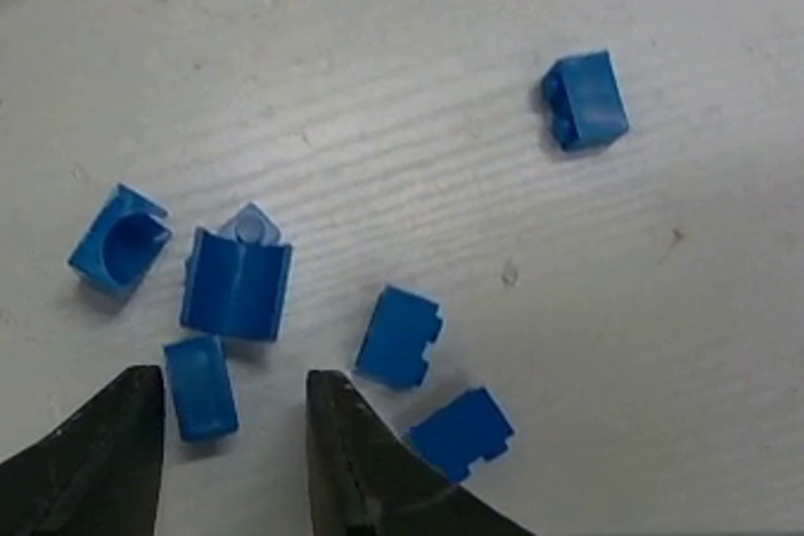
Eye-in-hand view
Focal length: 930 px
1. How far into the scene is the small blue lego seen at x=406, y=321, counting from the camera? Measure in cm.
About 15.9cm.
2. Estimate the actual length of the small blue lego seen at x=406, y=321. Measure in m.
Estimated 0.016m.
